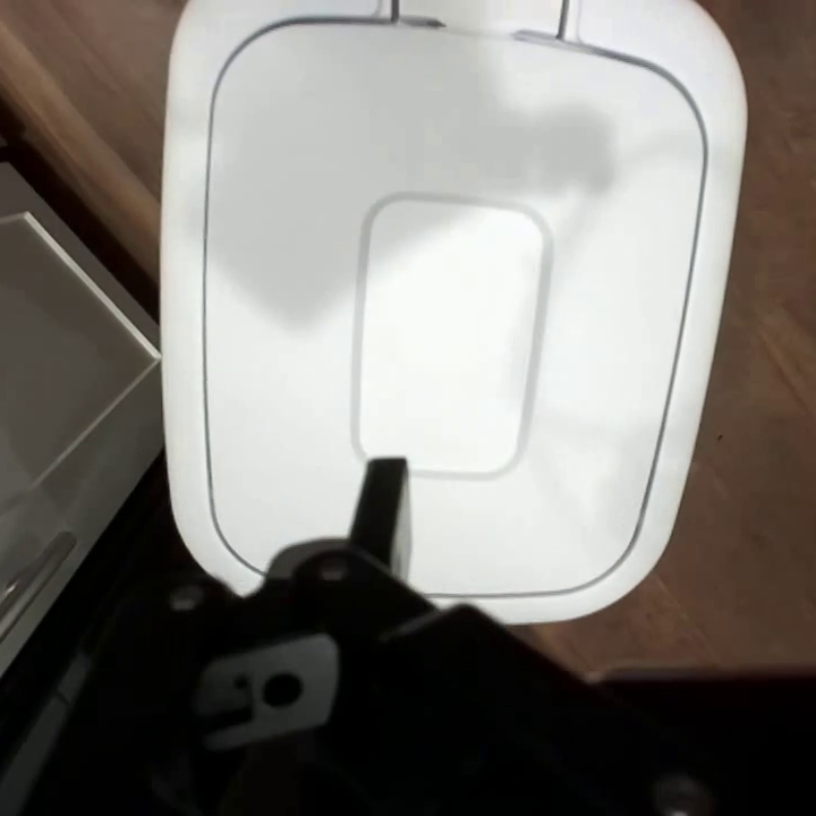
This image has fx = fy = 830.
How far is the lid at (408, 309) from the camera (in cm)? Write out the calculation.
True size ≈ 26.9 cm
Edges: (200, 299), (686, 323)
Size in pixels = √((686 - 200)² + (323 - 299)²) = 487 px
Distance from the camera = focal length · true size / size in pixels = 830 · 26.9 / 487 = 45.8 cm
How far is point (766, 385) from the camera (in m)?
1.14
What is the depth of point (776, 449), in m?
1.17
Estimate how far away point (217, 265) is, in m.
0.44
